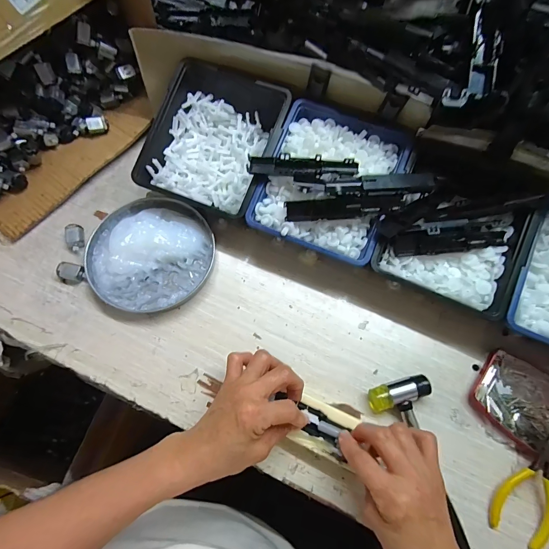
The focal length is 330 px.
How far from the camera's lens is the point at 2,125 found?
403 millimetres

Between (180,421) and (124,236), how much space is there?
21.3 centimetres

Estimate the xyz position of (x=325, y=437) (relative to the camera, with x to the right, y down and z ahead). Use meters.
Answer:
(0.049, 0.158, 0.315)

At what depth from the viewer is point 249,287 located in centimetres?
39.2

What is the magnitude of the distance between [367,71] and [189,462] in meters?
0.40

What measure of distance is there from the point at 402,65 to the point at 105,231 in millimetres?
372

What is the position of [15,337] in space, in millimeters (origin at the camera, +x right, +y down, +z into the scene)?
(-279, 68, 358)

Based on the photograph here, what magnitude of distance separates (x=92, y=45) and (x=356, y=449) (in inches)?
21.19

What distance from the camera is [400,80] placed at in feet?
1.09

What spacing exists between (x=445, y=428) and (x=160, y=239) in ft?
1.23

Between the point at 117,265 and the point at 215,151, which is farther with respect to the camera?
the point at 215,151

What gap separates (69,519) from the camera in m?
0.24

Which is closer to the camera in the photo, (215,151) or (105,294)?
(105,294)

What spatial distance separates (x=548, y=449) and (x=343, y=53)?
44.8 centimetres

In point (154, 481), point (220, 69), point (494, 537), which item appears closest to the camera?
point (154, 481)

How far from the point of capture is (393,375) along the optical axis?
1.169 ft

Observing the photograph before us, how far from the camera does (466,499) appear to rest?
1.033ft

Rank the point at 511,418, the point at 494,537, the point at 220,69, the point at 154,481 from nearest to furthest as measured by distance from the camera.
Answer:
1. the point at 154,481
2. the point at 494,537
3. the point at 511,418
4. the point at 220,69

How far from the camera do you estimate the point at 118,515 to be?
250 millimetres

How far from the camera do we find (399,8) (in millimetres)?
331

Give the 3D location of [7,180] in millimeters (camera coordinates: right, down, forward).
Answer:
(-322, -113, 406)

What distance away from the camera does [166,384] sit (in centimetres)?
34.9
